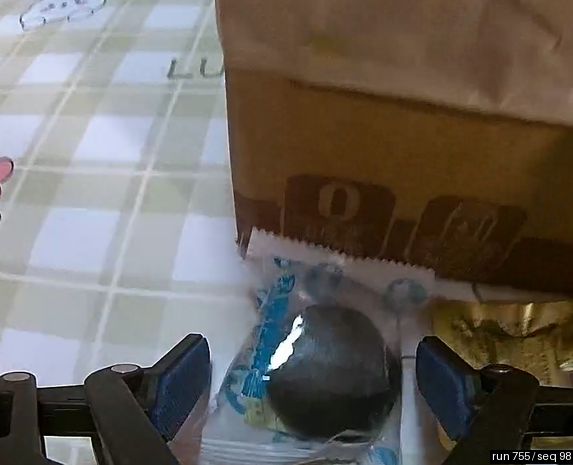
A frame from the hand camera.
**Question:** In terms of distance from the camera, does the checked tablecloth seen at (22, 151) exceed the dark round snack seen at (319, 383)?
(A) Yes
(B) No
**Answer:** A

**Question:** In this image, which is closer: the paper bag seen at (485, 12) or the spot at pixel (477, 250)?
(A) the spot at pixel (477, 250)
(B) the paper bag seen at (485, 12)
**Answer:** B

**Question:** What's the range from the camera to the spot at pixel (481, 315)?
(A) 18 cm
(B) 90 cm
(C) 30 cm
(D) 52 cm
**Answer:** A

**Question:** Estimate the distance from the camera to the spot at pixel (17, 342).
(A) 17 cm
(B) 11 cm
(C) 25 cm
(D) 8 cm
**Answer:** A

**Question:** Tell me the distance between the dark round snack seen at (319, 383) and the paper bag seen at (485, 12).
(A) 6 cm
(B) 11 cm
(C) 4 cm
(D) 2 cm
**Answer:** B

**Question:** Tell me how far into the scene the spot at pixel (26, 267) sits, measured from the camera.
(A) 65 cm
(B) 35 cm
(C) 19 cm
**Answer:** C

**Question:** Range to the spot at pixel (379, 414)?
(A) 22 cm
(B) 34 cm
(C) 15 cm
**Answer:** C

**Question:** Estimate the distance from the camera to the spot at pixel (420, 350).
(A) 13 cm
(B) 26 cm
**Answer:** A

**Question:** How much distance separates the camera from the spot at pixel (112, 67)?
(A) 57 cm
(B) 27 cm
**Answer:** B

